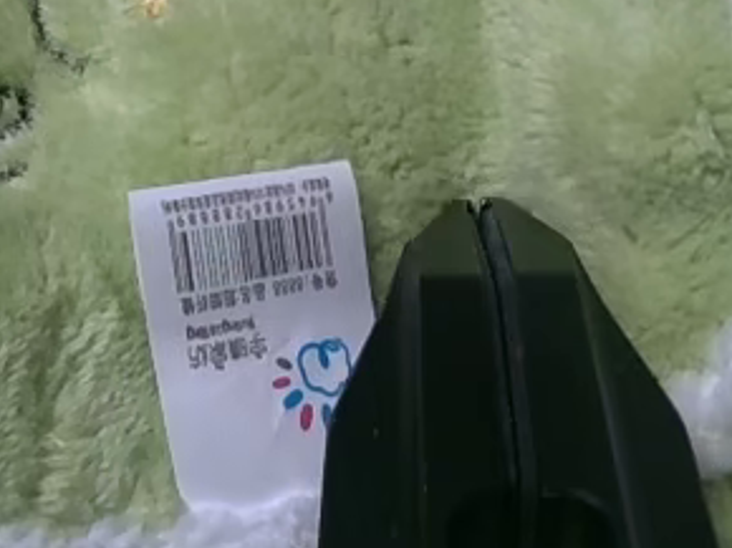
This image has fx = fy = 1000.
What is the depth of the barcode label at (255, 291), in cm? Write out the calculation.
Physical size ≈ 3.9 cm
Edges: (239, 174), (284, 494)
Size in the image = √((284 - 239)² + (494 - 174)²) = 323 px
Distance from the camera = focal length · physical size / size in the image = 1000 · 3.9 / 323 = 12.1 cm
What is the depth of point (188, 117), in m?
0.132
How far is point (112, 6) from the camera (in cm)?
12.9
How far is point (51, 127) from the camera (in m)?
0.124
